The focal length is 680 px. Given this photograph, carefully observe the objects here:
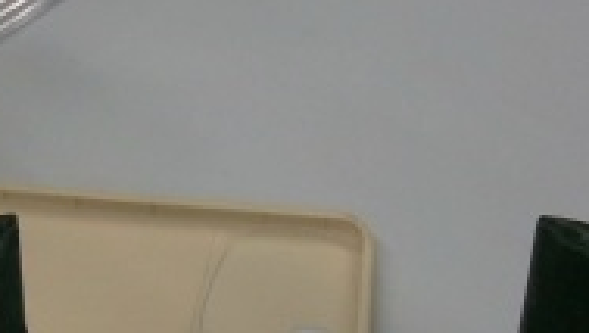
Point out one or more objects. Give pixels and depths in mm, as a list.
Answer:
- case [148, 306]: 235 mm

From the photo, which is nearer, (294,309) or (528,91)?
(294,309)

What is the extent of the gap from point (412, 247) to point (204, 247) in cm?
7.6

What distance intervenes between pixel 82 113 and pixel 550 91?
203 millimetres

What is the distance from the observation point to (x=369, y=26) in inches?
13.19

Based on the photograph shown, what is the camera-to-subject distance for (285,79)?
1.025ft

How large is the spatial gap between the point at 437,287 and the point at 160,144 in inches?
5.02

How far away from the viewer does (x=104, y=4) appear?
357mm

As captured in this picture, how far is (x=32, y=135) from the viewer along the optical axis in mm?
293

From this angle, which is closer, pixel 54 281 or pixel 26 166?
pixel 54 281

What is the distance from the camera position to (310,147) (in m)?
0.28

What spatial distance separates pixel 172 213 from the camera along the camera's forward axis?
0.849ft

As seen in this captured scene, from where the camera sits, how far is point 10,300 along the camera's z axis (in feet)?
0.26

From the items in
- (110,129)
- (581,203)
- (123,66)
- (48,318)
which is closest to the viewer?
(48,318)

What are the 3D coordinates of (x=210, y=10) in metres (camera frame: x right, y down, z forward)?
(-0.044, -0.079, 0.349)

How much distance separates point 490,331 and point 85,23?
24.6 cm

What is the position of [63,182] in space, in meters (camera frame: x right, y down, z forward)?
(-0.097, 0.006, 0.275)

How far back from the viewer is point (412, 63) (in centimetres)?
31.7
